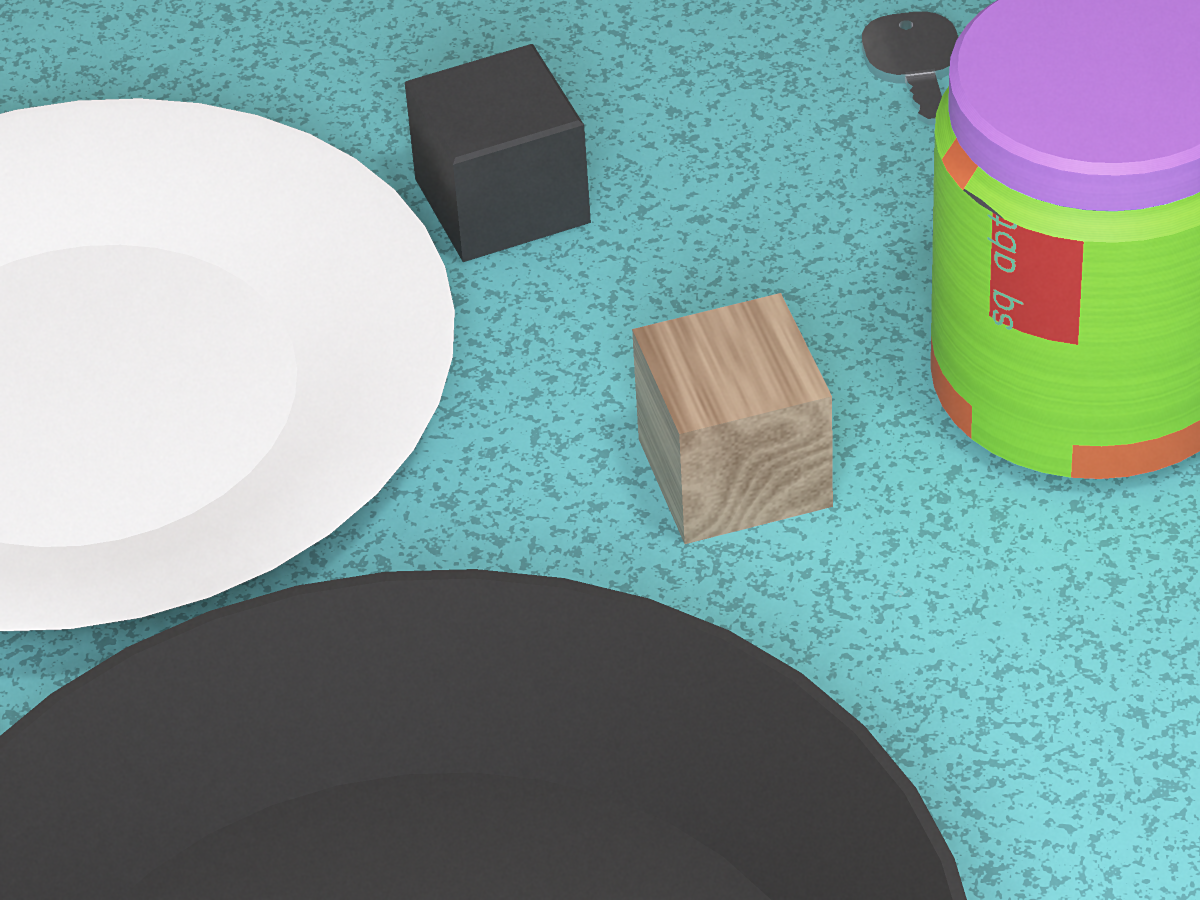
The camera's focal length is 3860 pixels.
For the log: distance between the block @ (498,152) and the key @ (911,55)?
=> 13.7cm
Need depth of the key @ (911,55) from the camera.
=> 108.0cm
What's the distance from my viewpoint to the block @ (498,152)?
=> 101.1cm
